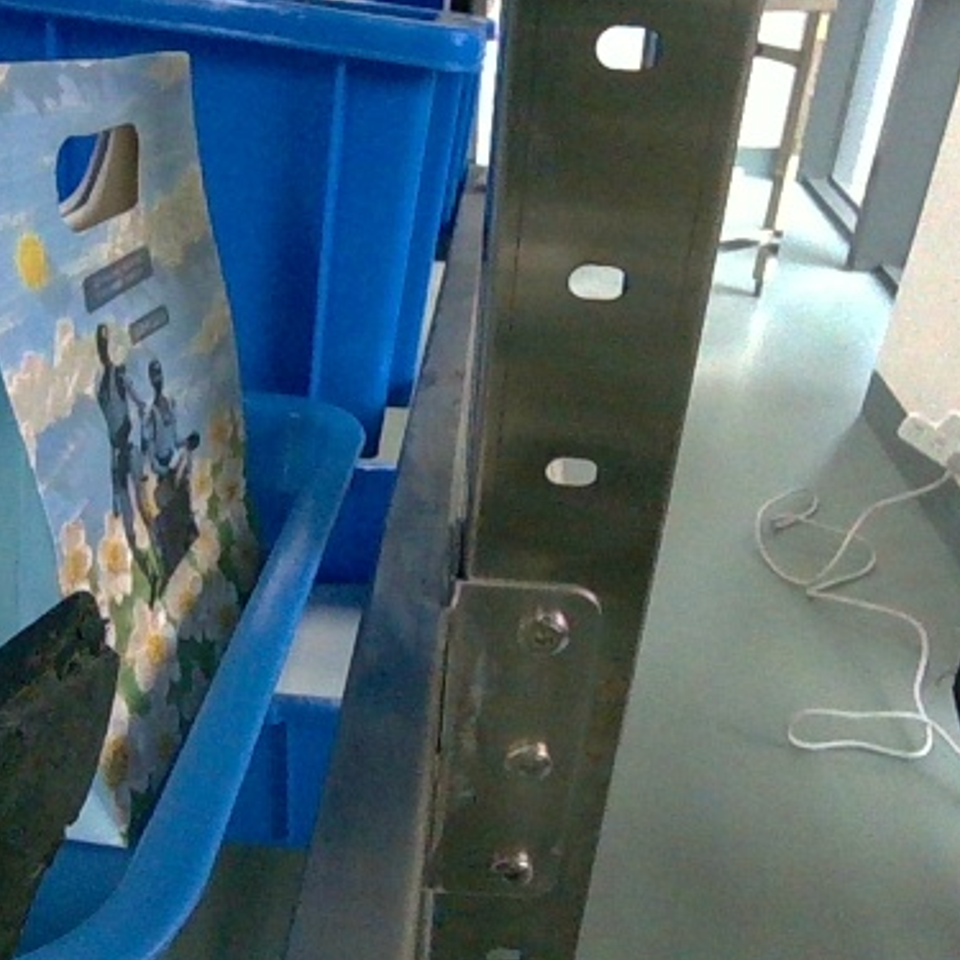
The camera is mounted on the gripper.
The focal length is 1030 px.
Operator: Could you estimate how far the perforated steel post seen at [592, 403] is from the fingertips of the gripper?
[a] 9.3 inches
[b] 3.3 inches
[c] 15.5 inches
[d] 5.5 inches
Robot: [d]
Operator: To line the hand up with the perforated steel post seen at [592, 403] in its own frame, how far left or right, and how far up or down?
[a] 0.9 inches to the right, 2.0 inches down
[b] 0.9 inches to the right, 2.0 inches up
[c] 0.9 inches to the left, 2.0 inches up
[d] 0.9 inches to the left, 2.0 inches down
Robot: [a]
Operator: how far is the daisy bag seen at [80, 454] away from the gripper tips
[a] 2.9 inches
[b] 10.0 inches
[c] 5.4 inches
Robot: [c]
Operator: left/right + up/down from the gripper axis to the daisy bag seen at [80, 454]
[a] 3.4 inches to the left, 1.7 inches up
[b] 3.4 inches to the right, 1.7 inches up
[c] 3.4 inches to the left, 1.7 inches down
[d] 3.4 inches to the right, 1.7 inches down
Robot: [c]
